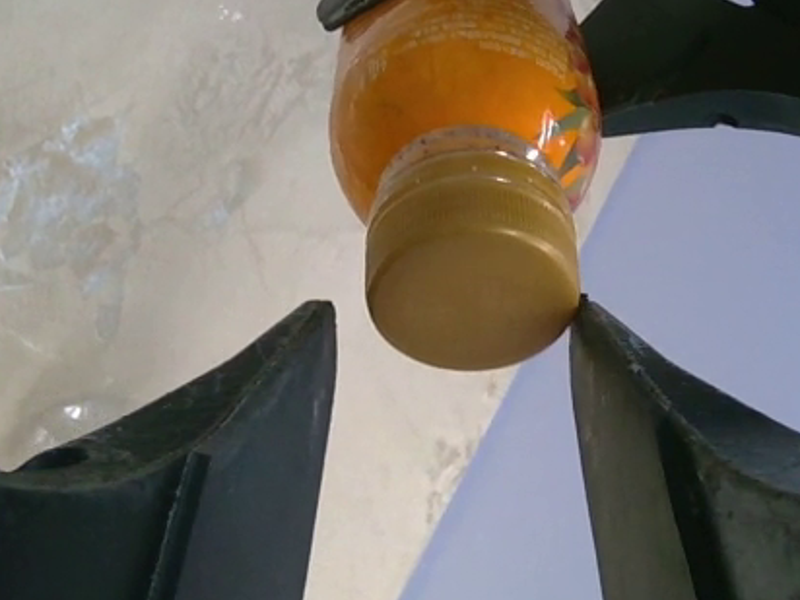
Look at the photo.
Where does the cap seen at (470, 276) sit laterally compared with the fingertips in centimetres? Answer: 0.4 to the right
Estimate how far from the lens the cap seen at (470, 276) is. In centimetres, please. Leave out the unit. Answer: 13.3
